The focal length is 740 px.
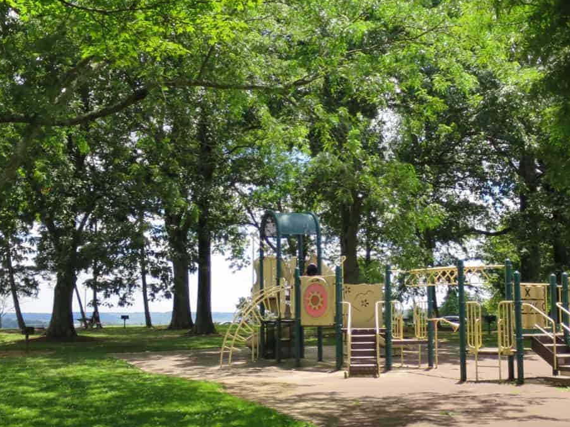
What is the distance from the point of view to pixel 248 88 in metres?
16.3

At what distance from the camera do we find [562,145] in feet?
29.1

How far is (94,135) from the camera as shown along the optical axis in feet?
87.5

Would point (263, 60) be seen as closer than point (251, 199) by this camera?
Yes

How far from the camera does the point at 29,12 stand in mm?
12539

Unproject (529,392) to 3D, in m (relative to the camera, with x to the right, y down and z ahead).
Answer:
(4.02, 2.94, 12.46)

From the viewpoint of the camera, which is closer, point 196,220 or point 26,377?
point 26,377

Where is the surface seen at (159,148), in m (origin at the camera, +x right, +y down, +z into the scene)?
(-4.55, -2.36, 26.56)

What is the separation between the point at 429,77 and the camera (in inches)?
1037

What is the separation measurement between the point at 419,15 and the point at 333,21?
6.52 feet

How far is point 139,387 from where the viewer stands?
42.3ft

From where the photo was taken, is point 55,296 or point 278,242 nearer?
point 278,242

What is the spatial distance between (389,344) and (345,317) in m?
1.62

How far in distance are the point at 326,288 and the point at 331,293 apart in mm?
183

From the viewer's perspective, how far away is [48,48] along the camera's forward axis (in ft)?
44.6

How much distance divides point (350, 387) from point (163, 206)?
48.5 ft

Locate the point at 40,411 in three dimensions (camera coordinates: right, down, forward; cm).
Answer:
(-351, 284, 1041)

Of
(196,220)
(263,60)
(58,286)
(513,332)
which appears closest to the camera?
(513,332)

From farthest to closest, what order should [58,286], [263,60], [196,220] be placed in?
[58,286]
[196,220]
[263,60]

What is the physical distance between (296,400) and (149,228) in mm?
15780

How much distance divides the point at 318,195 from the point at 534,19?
69.0 ft

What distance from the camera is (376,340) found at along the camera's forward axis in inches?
605

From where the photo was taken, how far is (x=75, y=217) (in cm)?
2795
